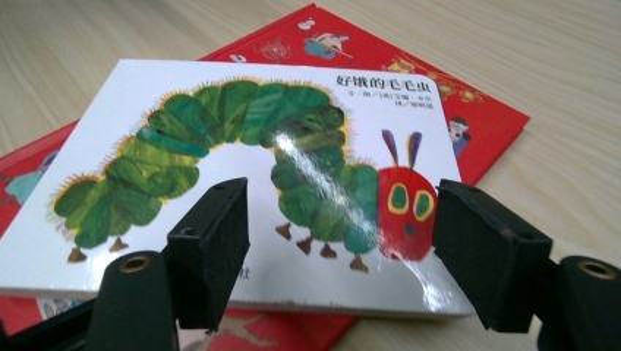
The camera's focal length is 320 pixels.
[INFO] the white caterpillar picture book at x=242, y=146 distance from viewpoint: 145 mm
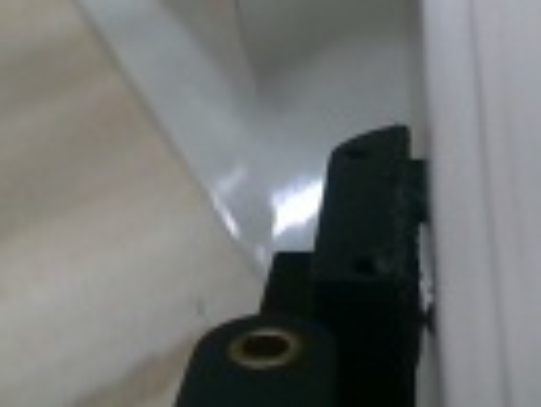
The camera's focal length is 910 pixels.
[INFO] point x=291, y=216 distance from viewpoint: 186 mm
